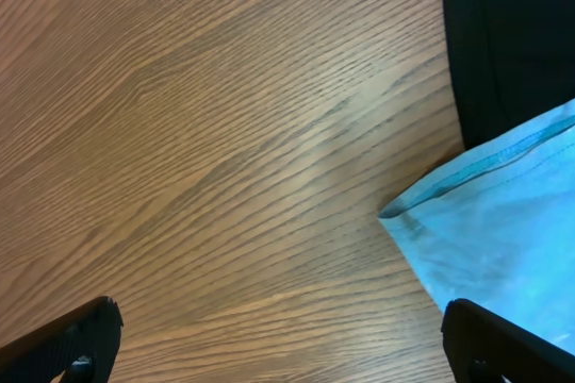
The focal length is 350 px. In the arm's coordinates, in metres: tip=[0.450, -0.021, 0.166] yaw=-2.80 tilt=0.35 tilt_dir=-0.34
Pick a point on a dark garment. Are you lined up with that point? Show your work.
Dark garment: pixel (536, 49)
Going straight down, the gripper lands at: (346, 191)
Offset right in the picture ≈ 0.107 m
Offset up in the picture ≈ 0.095 m
Picture right, in the arm's axes = (cos(yaw), sin(yaw)) = (cos(-2.80), sin(-2.80)) = (-0.942, -0.335)
Picture up, in the arm's axes = (-sin(yaw), cos(yaw)) = (0.335, -0.942)
Move = offset right × picture right + offset up × picture up = 0.107 × (-0.942, -0.335) + 0.095 × (0.335, -0.942) = (-0.069, -0.125) m
Target = tip + move = (0.450, -0.021) + (-0.069, -0.125) = (0.381, -0.146) m
Length of the move = √((-0.069)² + (-0.125)²) = 0.143 m
Lined up (within 0.02 m)? 0.143 ≥ 0.02, so no
